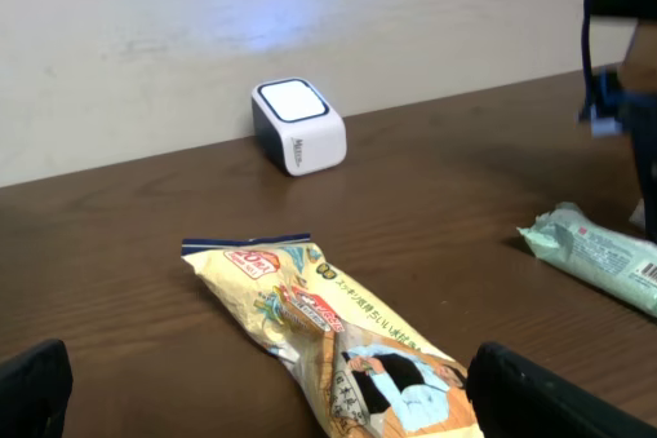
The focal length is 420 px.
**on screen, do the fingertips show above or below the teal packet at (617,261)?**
Below.

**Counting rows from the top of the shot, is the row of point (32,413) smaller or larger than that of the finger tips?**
Larger.

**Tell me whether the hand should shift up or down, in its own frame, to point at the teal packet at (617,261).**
Down.

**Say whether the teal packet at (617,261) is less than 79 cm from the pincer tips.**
Yes.

